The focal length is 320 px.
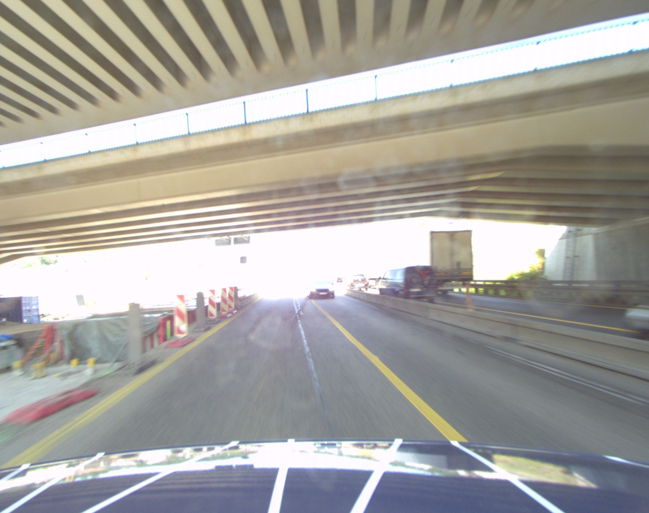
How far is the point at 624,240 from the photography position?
18289 mm

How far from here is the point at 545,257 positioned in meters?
24.5

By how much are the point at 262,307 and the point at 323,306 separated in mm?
3527

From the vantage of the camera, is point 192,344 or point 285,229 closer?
point 192,344

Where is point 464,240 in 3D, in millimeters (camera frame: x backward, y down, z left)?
(-19138, -799, -7770)

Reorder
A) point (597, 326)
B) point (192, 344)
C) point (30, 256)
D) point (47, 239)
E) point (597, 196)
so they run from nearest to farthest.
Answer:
point (192, 344), point (597, 326), point (597, 196), point (47, 239), point (30, 256)

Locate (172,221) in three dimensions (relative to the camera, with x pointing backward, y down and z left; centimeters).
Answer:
(-1701, -191, 857)

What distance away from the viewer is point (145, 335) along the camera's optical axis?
911cm

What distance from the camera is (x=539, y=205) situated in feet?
54.7

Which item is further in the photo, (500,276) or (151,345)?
(500,276)

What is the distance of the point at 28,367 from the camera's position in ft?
30.2

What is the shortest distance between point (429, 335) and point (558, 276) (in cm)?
1841

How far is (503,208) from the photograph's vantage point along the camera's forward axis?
18.2m

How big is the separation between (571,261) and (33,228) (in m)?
32.2

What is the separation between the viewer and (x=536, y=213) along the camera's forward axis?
17786mm

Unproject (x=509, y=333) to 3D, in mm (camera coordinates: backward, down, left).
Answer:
(-7072, 1656, -3853)

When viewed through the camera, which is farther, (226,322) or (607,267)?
(607,267)

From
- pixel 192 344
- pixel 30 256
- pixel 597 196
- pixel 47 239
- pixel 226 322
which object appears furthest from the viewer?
pixel 30 256

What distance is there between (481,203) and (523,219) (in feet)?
15.1

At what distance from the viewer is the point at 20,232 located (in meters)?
16.0

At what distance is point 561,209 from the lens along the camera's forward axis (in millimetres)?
17864

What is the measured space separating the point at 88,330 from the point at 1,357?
239cm

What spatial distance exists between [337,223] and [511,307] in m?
10.8
